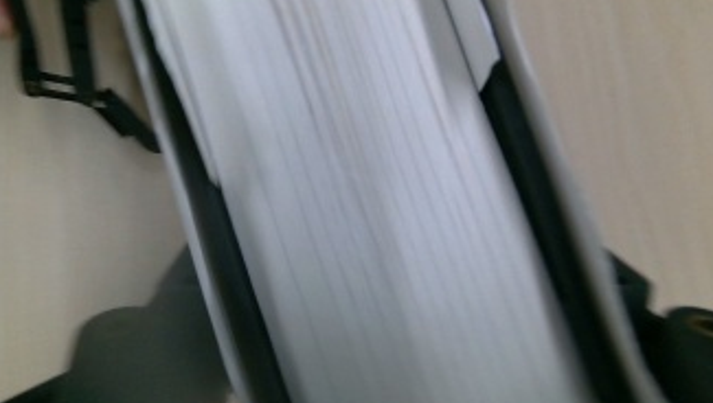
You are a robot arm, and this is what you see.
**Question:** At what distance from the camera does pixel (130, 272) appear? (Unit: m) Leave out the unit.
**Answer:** 0.254

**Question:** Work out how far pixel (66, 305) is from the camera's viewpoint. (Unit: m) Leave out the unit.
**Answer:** 0.247

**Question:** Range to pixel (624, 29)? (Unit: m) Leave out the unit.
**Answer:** 0.304

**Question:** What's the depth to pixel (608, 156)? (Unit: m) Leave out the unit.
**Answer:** 0.286

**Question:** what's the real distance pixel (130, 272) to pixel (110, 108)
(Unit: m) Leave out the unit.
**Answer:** 0.088

